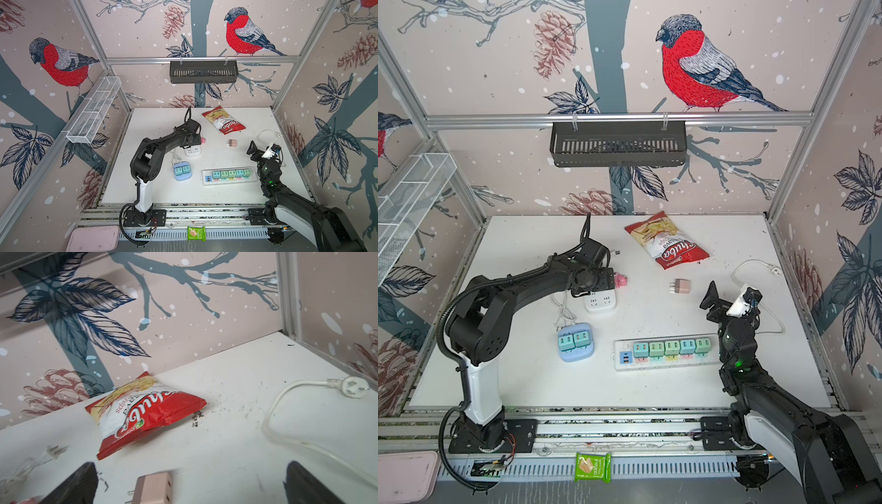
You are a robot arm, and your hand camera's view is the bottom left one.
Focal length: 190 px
Which direction and how far sideways to align the fingertips with the beige-pink adapter near (154, 493)?
Laterally, the beige-pink adapter near (154, 493) lies away from the gripper tips by 0.045 m left.

Along the gripper's pointing direction, how far is the fingertip plane from the beige-pink adapter near (154, 493)?
The gripper's remaining advance to be level with the beige-pink adapter near (154, 493) is 0.085 m.

In the wrist cam view, is the beige-pink adapter near (154, 493) up or down from where the gripper points, and by how much?
The up/down offset of the beige-pink adapter near (154, 493) from the tool axis, in the gripper's frame, is 0.162 m down.

